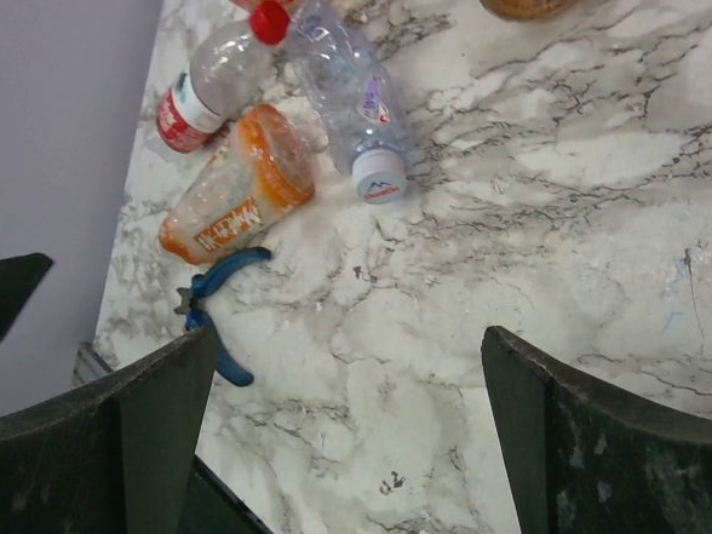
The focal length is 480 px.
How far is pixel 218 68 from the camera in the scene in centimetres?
42.6

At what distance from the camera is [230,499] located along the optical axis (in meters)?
0.404

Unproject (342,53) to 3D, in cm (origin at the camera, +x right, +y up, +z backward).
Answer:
(-1.0, 14.7, -32.9)

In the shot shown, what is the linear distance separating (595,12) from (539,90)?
0.043 m

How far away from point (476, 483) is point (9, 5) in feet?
2.542

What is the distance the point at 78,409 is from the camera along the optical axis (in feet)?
0.283

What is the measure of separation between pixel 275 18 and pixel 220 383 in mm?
320

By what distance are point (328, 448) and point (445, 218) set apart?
17.6cm

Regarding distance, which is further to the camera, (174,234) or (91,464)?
(174,234)

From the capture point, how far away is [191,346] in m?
0.130

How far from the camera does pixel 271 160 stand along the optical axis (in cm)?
35.5

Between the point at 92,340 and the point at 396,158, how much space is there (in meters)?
0.661

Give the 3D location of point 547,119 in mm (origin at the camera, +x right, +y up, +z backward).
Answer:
(100, 77, -246)

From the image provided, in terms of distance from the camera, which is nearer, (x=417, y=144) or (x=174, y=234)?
(x=417, y=144)

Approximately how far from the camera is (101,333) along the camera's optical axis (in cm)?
68.7

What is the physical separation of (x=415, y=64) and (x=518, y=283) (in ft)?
0.553

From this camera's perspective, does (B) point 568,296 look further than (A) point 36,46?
No

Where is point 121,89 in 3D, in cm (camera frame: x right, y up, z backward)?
(-35.2, 26.7, -71.9)

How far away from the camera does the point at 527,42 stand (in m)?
0.261

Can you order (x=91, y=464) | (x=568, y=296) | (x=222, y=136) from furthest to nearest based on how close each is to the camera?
(x=222, y=136) → (x=568, y=296) → (x=91, y=464)

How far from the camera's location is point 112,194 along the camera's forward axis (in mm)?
734

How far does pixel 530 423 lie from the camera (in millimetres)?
103

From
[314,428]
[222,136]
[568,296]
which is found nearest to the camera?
[568,296]
